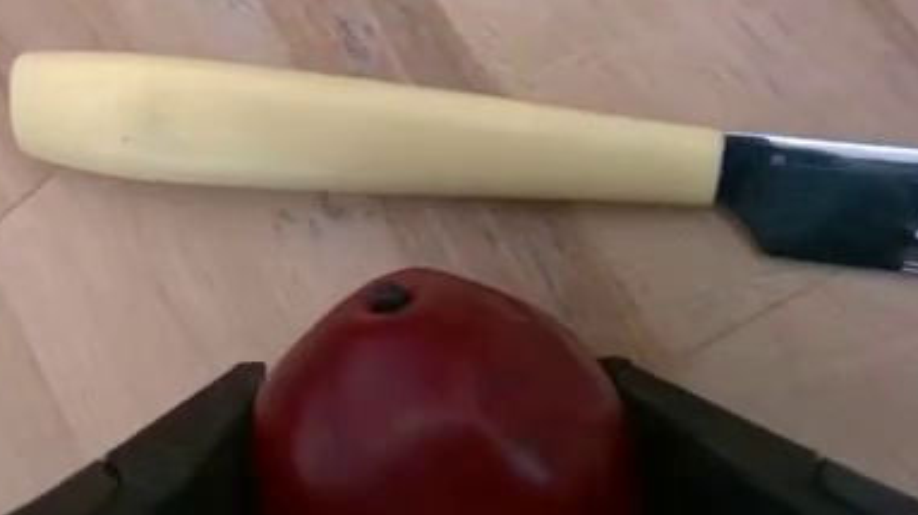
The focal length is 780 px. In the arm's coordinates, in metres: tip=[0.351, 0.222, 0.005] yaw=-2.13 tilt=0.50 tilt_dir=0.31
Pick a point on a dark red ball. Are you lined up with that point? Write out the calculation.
Dark red ball: pixel (447, 461)
Where the gripper would land: (426, 391)
Gap right in the image ≈ 0.013 m
Gap up in the image ≈ 0.001 m
Image right, in the arm's axes = (cos(yaw), sin(yaw)) = (cos(-2.13), sin(-2.13)) = (-0.531, -0.848)
Image up, in the arm's axes = (-sin(yaw), cos(yaw)) = (0.848, -0.531)
Move = gap right · image right + gap up · image up = 0.013 · (-0.531, -0.848) + 0.001 · (0.848, -0.531) = (-0.006, -0.012) m
Target = tip + move = (0.351, 0.222) + (-0.006, -0.012) = (0.345, 0.210) m
Length of the move = √((-0.006)² + (-0.012)²) = 0.013 m
Lined up (within 0.02 m)? 0.013 < 0.02, so yes
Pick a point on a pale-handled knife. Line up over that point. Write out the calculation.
Pale-handled knife: pixel (348, 128)
Where the gripper would land: (426, 391)
Gap right in the image ≈ -0.010 m
Gap up in the image ≈ 0.037 m
Image right, in the arm's axes = (cos(yaw), sin(yaw)) = (cos(-2.13), sin(-2.13)) = (-0.531, -0.848)
Image up, in the arm's axes = (-sin(yaw), cos(yaw)) = (0.848, -0.531)
Move = gap right · image right + gap up · image up = -0.010 · (-0.531, -0.848) + 0.037 · (0.848, -0.531) = (0.037, -0.011) m
Target = tip + move = (0.351, 0.222) + (0.037, -0.011) = (0.388, 0.211) m
Length of the move = √(0.037² + (-0.011)²) = 0.039 m
Lined up already (within 0.02 m)? 0.039 ≥ 0.02, so no
